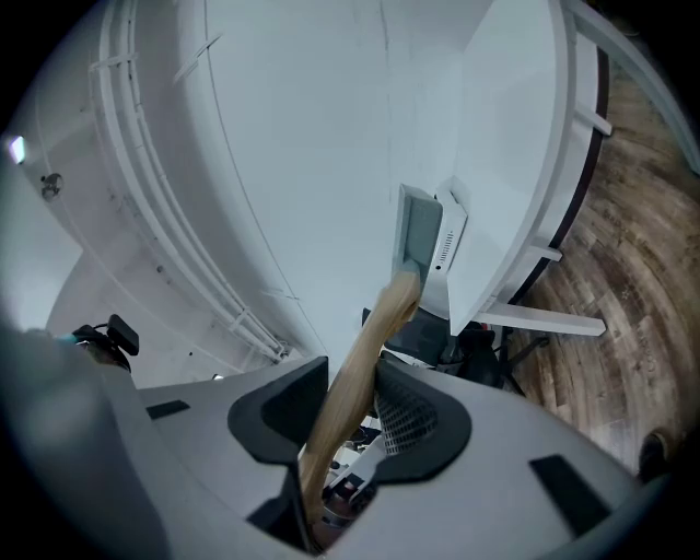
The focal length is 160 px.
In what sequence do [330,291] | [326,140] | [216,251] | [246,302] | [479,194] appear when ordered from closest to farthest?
[479,194] → [326,140] → [330,291] → [216,251] → [246,302]

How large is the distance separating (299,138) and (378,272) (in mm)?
1033

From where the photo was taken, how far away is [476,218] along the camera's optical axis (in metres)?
0.396

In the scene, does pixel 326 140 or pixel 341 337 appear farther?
pixel 341 337

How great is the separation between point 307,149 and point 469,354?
1.502 meters

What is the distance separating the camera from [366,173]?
30.35 inches

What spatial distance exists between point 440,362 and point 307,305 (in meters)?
1.634

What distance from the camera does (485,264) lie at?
12.97 inches

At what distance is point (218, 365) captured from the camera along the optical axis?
2246mm

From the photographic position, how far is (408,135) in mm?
577

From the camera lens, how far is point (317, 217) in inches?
42.27

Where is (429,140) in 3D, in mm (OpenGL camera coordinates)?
(341, 612, -563)

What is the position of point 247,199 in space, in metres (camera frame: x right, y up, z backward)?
(-0.849, 0.645, -1.138)

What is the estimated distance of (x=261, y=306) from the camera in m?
2.862

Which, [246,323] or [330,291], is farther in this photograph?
[246,323]

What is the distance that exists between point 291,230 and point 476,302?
1.270 meters

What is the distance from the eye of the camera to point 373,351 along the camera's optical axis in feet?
0.350

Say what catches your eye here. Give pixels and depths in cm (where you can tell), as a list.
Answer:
- pan (415, 235)
- stove (450, 245): 54.7 cm
